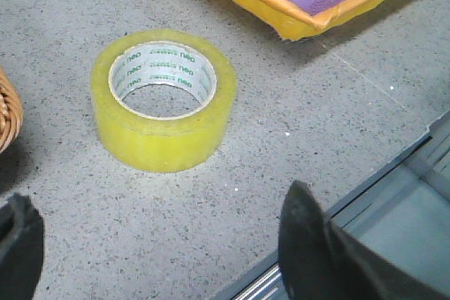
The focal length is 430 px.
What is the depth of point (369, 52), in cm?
42.5
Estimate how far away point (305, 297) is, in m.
0.097
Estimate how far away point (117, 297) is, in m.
0.277
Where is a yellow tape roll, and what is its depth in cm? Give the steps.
Position in the image: (154, 57)
Opposite edges: (139, 168), (178, 31)
Apparent size = sqrt((178 - 139)^2 + (168 - 31)^2) = 142 px
Physical size ≈ 11.8 cm
Distance = focal length * physical size / apparent size = 430 * 11.8 / 142 = 35.7 cm
